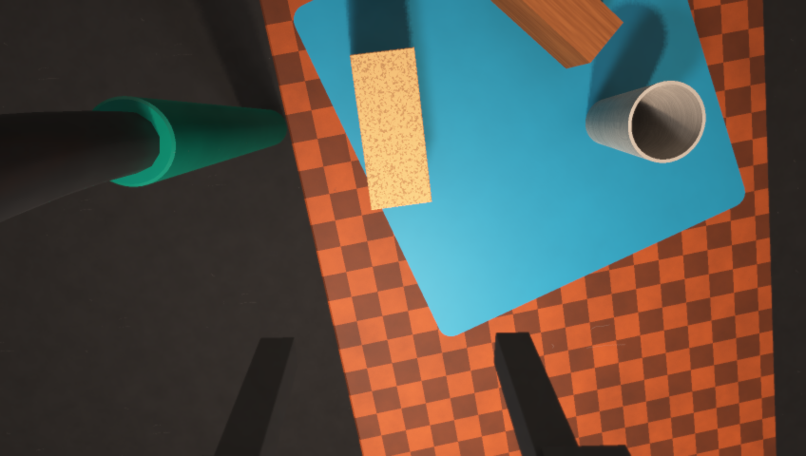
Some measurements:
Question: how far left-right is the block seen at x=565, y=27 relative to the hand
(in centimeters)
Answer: right: 16.4 centimeters

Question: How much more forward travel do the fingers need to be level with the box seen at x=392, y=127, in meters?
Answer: around 0.302 meters

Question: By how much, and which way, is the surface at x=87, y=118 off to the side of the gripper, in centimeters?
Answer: left: 23.7 centimeters

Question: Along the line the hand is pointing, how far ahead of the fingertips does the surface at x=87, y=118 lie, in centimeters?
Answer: around 25.6 centimeters

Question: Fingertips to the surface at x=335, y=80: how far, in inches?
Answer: around 16.2 inches

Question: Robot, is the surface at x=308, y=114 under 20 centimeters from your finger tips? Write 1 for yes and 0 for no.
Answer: 0

